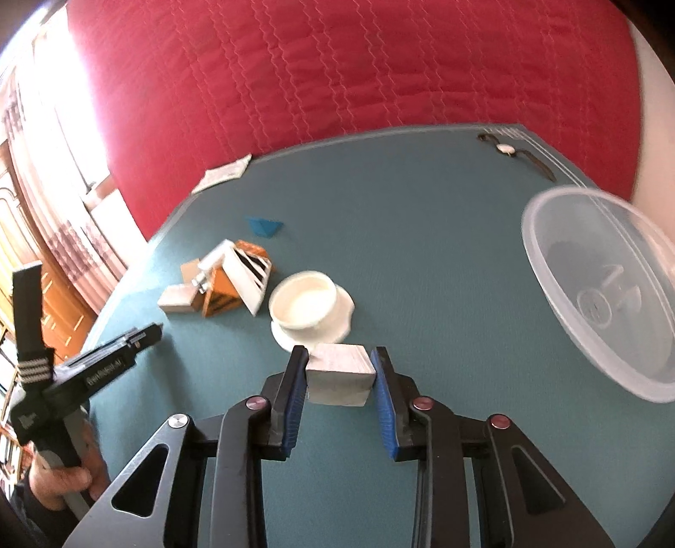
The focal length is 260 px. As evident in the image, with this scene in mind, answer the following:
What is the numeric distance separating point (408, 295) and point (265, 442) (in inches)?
5.60

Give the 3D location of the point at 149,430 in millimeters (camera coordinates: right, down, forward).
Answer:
(-160, 130, 147)

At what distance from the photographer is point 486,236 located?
0.651 ft

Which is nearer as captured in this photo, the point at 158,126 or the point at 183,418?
the point at 183,418

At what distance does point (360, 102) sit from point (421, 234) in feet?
1.27

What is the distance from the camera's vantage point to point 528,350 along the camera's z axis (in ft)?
0.41

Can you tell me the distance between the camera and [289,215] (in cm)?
31.0

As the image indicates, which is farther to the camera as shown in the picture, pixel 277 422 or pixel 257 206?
pixel 257 206

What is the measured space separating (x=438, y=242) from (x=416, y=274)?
0.137 feet

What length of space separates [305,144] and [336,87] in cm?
14.6

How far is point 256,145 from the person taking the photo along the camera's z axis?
0.53 meters

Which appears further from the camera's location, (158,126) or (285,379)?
(158,126)

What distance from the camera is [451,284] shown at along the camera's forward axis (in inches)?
6.90

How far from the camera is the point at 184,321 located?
226mm

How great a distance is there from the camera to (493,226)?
205 mm

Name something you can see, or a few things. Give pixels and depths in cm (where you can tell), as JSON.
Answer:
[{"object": "clear plastic bowl", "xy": [593, 302]}, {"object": "whitish block", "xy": [339, 373], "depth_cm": 10.7}]

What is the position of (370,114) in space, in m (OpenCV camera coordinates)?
(0.067, -0.327, 0.458)

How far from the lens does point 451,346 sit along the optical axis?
144 mm
